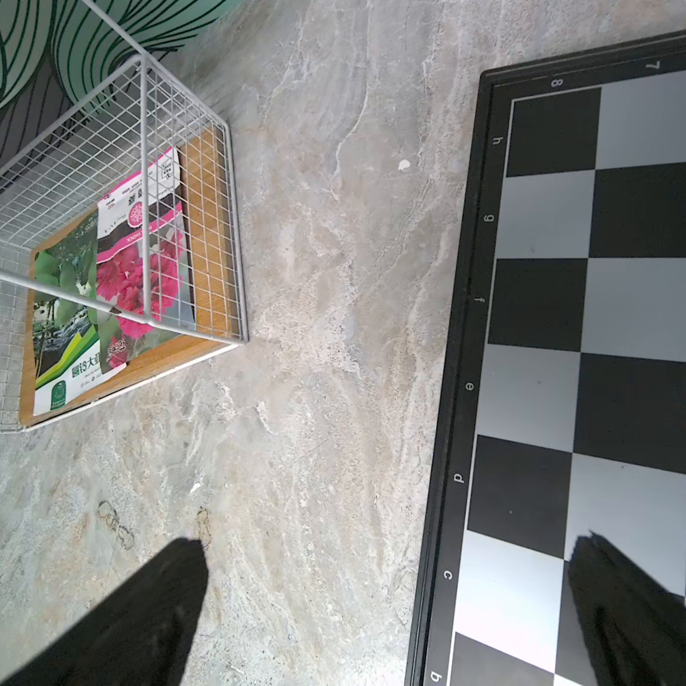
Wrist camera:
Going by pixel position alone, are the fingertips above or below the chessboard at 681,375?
Below.
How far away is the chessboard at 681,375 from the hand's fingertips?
0.138 meters.
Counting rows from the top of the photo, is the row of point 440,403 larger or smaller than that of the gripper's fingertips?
Smaller.
